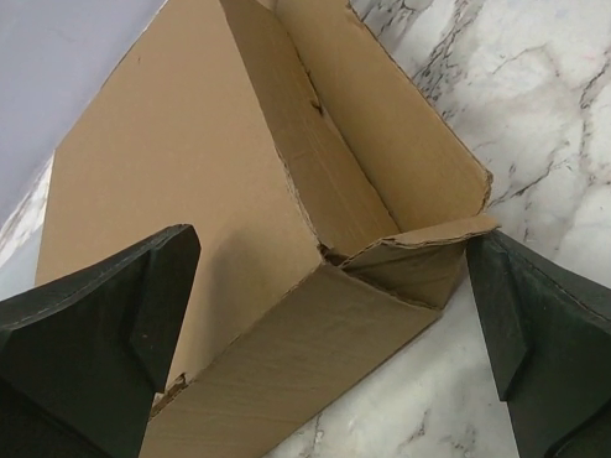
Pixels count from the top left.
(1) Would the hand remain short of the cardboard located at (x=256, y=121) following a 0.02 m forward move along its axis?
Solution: yes
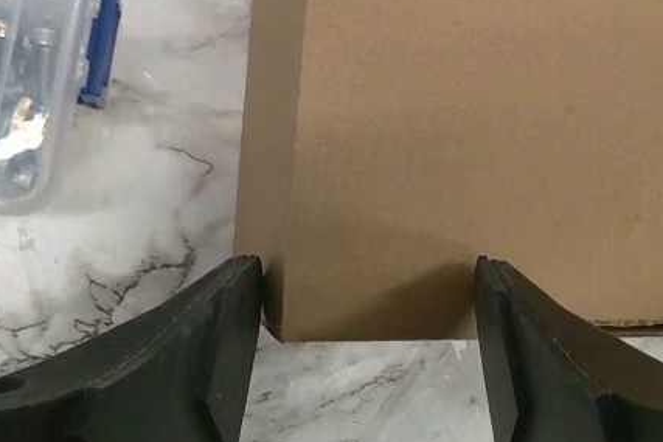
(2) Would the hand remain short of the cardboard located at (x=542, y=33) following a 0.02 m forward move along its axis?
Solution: yes
